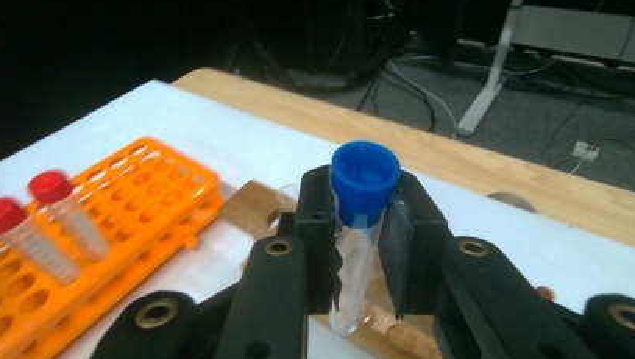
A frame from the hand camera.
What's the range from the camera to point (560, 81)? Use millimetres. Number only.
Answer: 1617
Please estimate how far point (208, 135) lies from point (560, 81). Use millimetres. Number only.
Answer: 1822
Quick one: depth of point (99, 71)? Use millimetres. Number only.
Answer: 1067
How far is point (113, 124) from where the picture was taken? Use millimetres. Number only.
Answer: 474
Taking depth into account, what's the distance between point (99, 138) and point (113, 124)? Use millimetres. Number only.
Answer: 32
